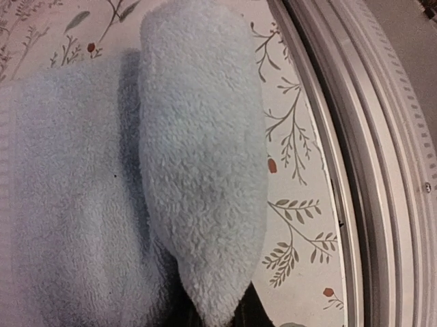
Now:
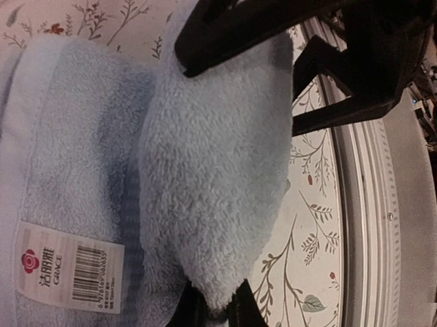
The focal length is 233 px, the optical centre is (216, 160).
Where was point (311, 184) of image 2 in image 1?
[274, 171]
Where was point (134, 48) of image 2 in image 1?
[30, 75]
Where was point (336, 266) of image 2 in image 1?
[334, 278]
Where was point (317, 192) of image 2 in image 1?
[287, 181]
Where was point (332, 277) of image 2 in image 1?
[329, 294]
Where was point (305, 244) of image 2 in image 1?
[270, 259]
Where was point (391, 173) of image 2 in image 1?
[423, 126]
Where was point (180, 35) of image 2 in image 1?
moved
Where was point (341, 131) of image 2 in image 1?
[331, 85]
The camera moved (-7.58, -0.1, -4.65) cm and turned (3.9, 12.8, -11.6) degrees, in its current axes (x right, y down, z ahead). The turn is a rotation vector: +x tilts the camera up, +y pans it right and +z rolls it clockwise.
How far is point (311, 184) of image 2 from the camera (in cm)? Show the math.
Same point in image 1: (274, 171)
Lens distortion: too large to triangulate
Depth by eye ≈ 17.7 cm
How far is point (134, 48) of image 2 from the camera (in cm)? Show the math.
Same point in image 1: (30, 75)
Lens distortion: too large to triangulate
Depth by eye ≈ 13.3 cm
